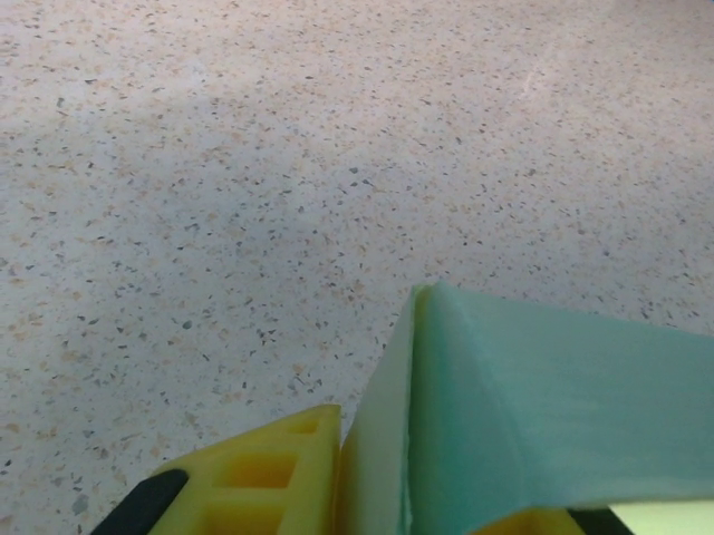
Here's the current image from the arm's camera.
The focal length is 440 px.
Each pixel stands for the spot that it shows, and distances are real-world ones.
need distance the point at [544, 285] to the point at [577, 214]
5.9 cm
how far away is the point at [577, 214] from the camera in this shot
24.5 cm
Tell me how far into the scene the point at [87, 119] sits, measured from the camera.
19.7 cm
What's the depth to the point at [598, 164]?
27.3 cm
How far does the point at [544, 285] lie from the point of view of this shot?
21.4 cm
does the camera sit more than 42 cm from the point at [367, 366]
no
